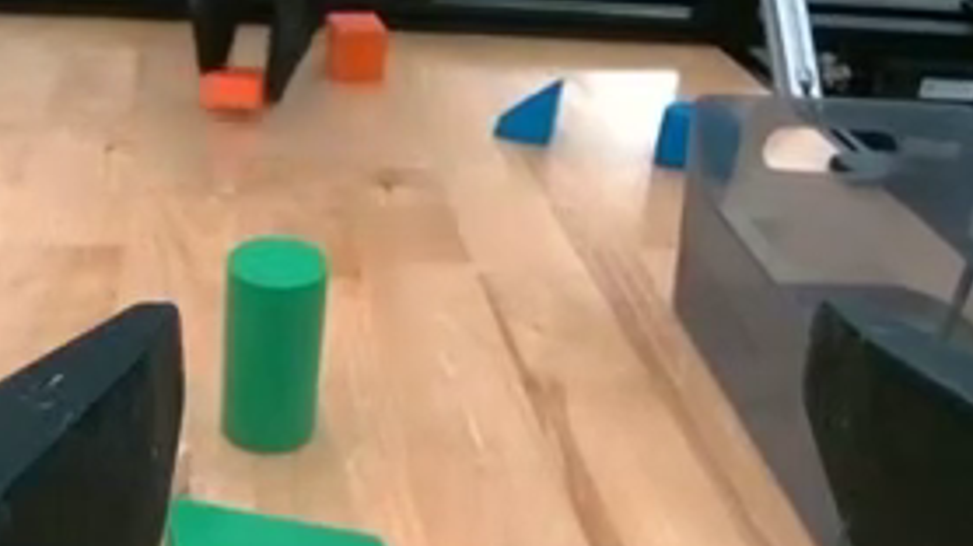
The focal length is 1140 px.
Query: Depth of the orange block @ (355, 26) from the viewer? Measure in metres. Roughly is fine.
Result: ~0.63 m
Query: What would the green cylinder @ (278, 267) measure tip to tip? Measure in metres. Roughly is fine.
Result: ~0.06 m
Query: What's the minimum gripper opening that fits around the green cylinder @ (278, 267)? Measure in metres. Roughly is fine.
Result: ~0.03 m
